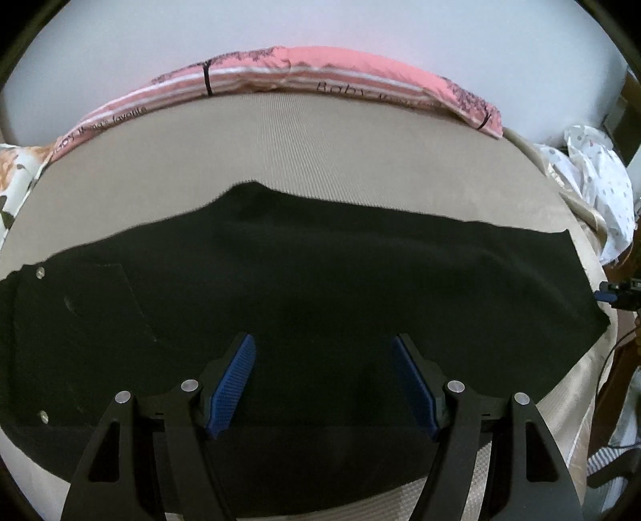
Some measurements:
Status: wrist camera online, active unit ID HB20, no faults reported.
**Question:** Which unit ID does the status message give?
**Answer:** The active unit ID is HB20.

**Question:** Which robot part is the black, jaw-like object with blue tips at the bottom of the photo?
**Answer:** Gripper

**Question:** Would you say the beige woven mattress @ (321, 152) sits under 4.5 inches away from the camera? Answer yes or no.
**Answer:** no

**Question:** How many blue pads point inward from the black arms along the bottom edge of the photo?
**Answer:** Two blue pads

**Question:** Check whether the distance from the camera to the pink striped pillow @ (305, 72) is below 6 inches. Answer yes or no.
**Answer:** no

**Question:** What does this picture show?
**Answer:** A black piece of clothing lies spread out on a beige padded surface, with a pink striped fabric along the far edge and robot jaws in the foreground.

